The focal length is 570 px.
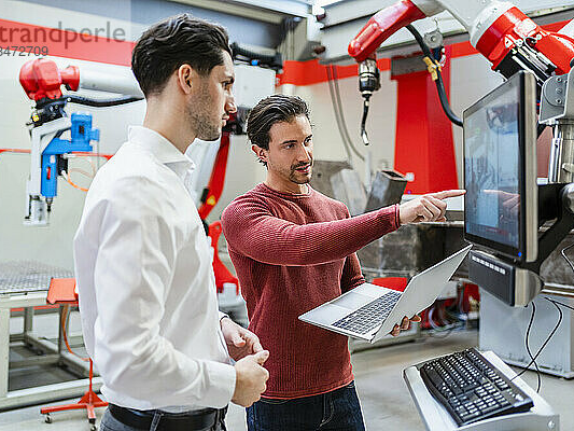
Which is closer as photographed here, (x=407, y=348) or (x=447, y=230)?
(x=447, y=230)

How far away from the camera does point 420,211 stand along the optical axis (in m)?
1.31

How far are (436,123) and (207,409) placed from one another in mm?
3953

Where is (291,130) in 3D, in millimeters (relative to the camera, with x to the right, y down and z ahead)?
(12, -239, 1609)

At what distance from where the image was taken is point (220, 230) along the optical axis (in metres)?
4.95

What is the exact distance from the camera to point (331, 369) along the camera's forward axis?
1.57 m

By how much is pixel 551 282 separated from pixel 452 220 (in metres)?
0.64

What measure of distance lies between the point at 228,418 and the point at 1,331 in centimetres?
136

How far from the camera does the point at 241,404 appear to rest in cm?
104

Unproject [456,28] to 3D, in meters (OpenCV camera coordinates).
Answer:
(1.03, -1.13, 3.44)

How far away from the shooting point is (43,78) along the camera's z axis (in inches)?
145

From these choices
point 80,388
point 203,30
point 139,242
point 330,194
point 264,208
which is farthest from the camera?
point 330,194

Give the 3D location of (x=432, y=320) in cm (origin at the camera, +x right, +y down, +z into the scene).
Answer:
(138, 99, 537)

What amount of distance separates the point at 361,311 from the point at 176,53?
0.80m

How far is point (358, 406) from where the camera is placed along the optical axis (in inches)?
63.9

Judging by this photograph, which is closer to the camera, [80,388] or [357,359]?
[80,388]

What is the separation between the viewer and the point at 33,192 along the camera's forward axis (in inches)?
137

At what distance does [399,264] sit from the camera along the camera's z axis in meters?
3.50

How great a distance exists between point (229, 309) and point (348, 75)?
9.29ft

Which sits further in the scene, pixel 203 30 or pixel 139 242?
pixel 203 30

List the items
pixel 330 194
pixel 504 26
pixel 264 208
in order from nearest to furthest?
1. pixel 264 208
2. pixel 504 26
3. pixel 330 194

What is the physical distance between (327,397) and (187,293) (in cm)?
70

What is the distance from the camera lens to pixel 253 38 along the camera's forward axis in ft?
21.4
